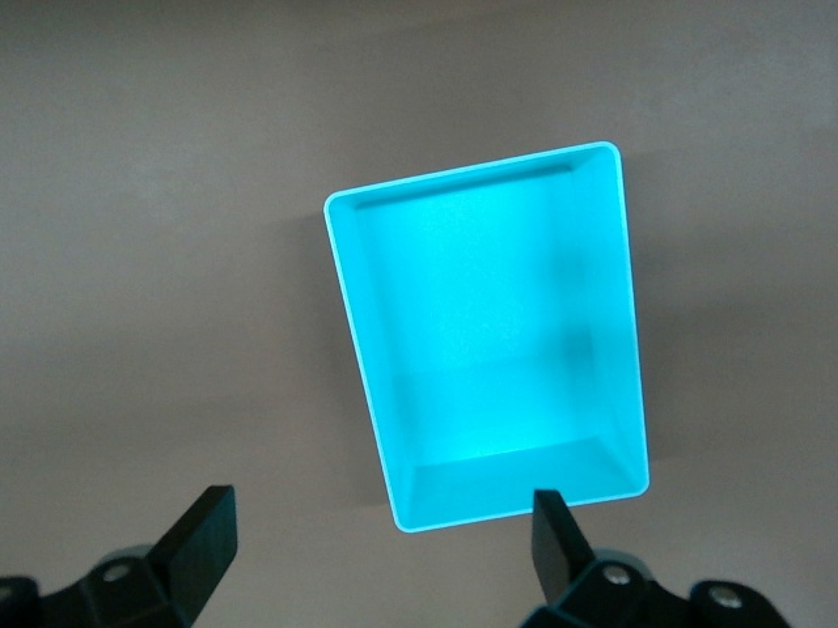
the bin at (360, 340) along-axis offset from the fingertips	22.8cm
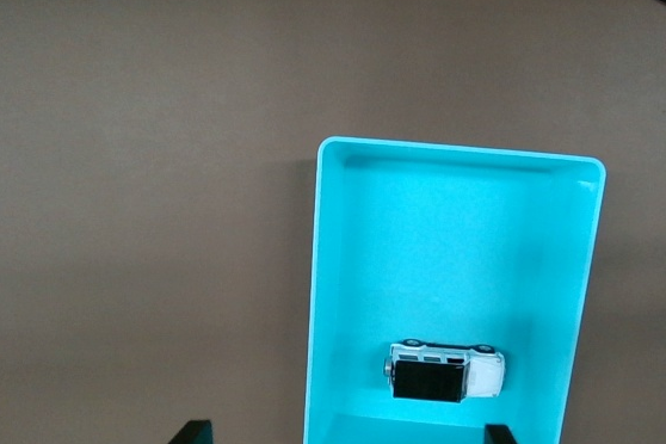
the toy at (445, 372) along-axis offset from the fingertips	26.9cm
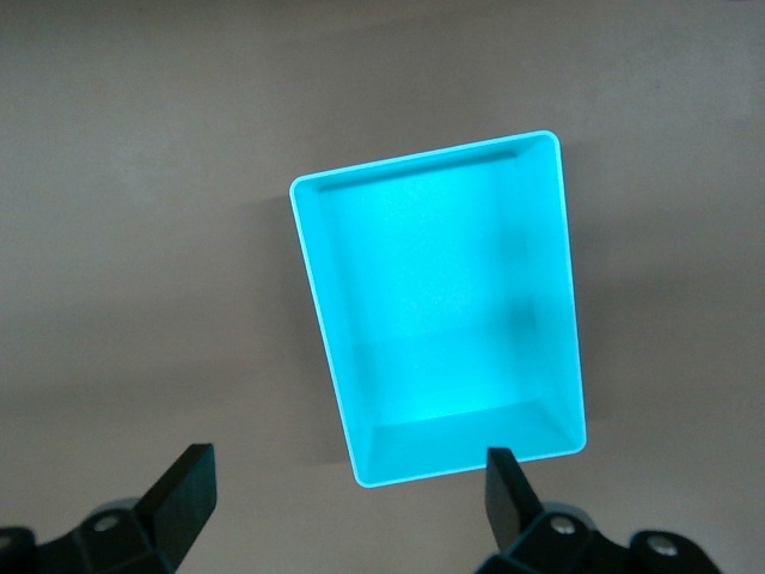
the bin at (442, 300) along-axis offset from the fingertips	31.6cm
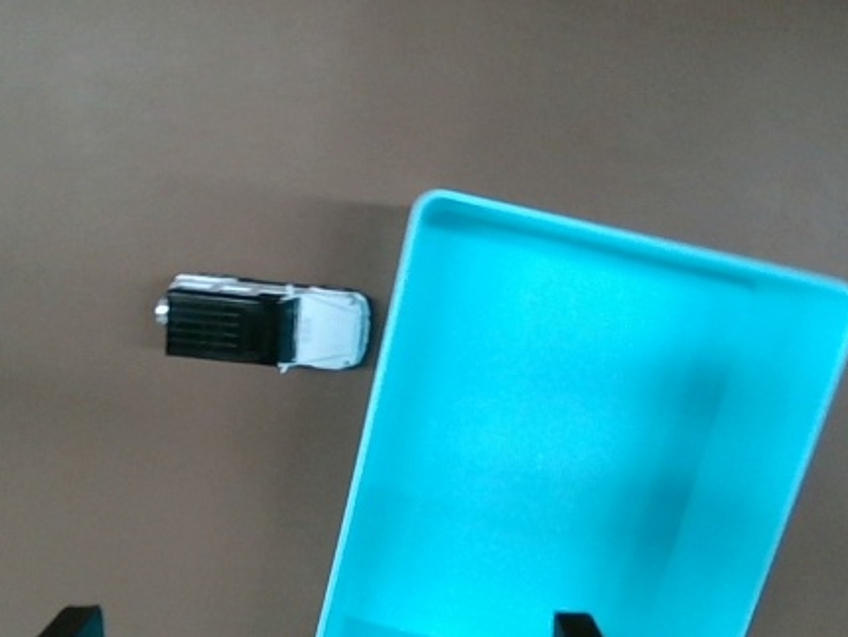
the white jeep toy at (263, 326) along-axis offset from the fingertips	23.4cm
